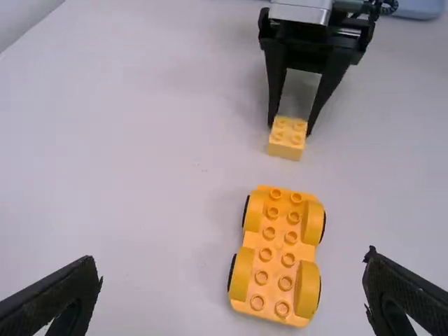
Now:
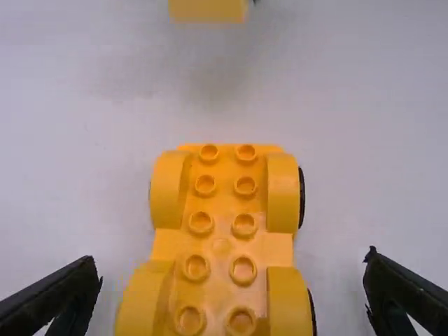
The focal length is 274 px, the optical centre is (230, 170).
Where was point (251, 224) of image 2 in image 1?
[295, 237]
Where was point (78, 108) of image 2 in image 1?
[189, 142]
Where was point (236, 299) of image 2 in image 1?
[284, 272]
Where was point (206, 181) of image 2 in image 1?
[273, 210]
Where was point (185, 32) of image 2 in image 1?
[259, 95]
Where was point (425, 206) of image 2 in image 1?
[393, 244]
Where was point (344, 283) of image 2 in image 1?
[337, 277]
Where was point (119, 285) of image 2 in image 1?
[217, 256]
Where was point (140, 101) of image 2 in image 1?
[228, 144]
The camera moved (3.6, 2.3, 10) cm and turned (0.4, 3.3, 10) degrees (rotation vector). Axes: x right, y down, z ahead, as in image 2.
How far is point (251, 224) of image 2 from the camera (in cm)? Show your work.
In image 1: (295, 237)
Lens distortion: small
With the camera's turn undone = (295, 237) rotated by (-0.4, -3.3, -10) degrees = (289, 227)
Parallax in x = 289 - 251 = 38 px
Pixels from centre = 289 - 230 = 59 px
Depth = (focal length * move right - pixels from centre * move ahead) / parallax = (274 * 3.6 - 59 * 10) / 38 = (986.4 - 590) / 38 = 396.4 / 38 = 10.4 cm
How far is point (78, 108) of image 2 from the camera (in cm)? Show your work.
In image 1: (189, 142)
Lens distortion: small
With the camera's turn undone = (189, 142) rotated by (-0.4, -3.3, -10) degrees = (169, 153)
Parallax in x = 169 - 78 = 91 px
Pixels from centre = 169 - 230 = -61 px
Depth = (focal length * move right - pixels from centre * move ahead) / parallax = (274 * 3.6 - (-61) * 10) / 91 = (986.4 - (-610)) / 91 = 1596.4 / 91 = 17.5 cm
